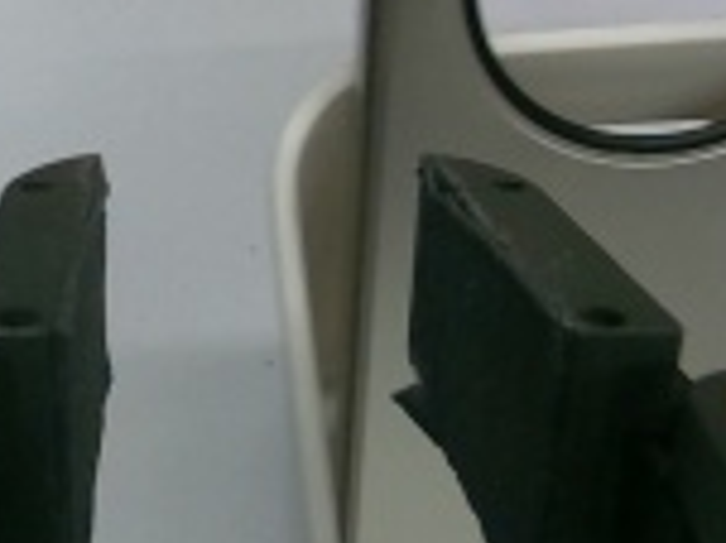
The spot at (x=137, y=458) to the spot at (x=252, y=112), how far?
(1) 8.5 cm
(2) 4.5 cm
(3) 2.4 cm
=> 1
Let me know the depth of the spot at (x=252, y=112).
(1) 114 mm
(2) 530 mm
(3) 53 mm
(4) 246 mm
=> 4
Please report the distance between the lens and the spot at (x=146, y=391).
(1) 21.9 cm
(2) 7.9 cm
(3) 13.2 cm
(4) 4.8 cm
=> 1
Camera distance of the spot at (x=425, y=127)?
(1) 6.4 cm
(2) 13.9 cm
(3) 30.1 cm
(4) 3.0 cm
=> 2
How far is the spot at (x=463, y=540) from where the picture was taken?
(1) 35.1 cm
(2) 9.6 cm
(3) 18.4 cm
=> 3
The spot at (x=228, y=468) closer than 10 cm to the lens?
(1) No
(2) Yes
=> 1
